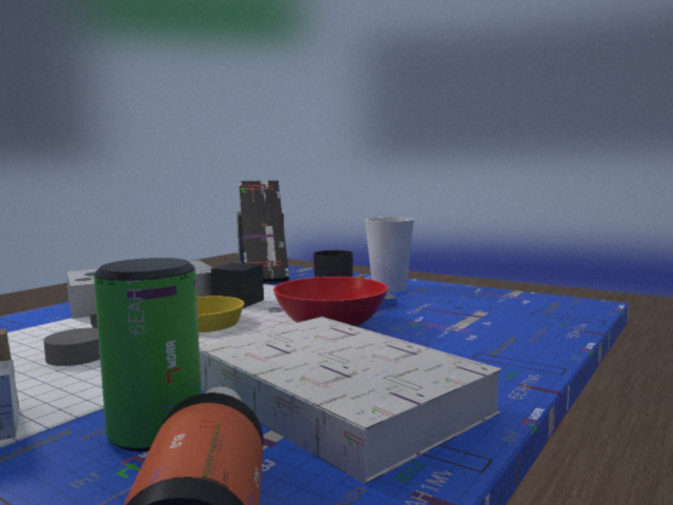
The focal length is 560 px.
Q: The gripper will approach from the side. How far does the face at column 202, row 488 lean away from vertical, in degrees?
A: 71
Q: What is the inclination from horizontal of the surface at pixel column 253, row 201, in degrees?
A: 50
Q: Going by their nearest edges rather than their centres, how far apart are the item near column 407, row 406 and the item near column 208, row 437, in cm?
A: 3.0
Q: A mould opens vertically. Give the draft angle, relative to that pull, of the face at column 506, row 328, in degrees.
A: 90
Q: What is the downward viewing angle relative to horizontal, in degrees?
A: 8
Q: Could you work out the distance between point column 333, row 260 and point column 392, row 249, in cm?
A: 12.5
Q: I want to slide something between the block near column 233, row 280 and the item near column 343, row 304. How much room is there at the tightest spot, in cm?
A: 8.0
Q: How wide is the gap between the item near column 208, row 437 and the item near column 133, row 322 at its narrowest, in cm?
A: 1.6
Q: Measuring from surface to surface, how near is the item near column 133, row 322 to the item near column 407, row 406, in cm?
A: 2.9
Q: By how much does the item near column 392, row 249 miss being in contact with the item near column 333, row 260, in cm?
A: 5.7
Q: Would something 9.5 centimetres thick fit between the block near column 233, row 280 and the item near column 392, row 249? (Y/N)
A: Y
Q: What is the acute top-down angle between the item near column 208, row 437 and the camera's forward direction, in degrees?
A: 5
